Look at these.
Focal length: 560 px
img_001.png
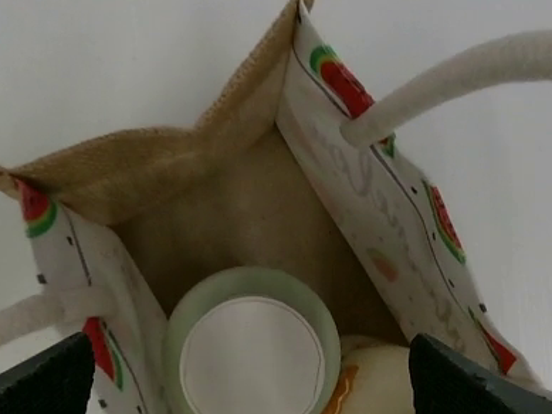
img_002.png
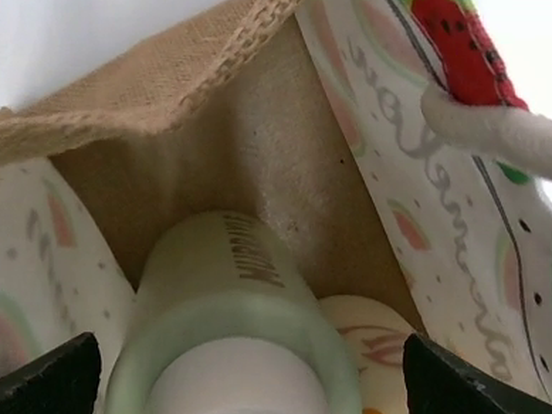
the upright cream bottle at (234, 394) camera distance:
4.4 inches
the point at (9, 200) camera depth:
6.2 inches
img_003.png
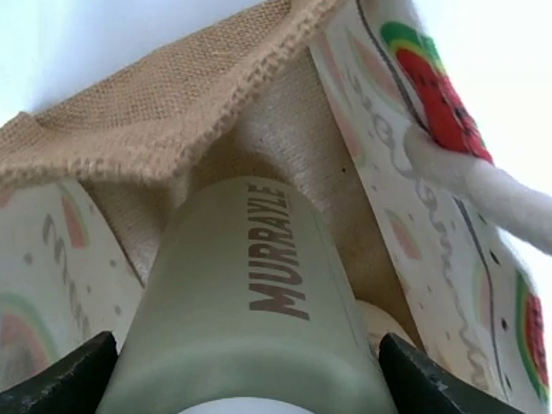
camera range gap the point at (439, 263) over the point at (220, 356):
4.0 inches
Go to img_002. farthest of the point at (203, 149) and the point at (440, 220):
the point at (203, 149)
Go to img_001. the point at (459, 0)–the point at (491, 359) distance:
10.2 inches
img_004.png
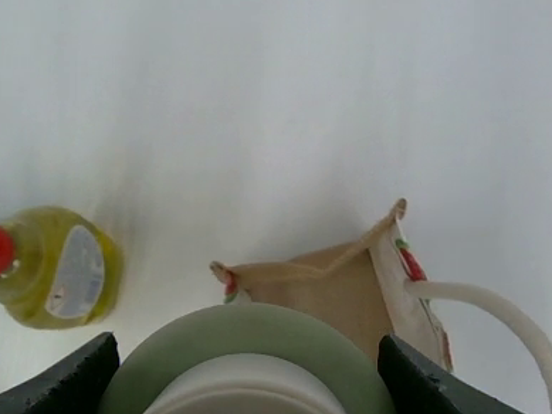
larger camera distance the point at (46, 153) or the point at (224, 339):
the point at (46, 153)
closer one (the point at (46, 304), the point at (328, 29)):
the point at (46, 304)
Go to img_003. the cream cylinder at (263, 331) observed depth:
4.3 inches
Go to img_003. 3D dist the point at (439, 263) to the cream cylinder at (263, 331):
4.5 inches
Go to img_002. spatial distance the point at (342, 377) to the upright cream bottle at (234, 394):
1.7 inches
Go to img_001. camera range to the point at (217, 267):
13.3 inches
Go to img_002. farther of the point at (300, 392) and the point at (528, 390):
the point at (528, 390)
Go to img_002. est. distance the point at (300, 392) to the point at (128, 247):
6.1 inches
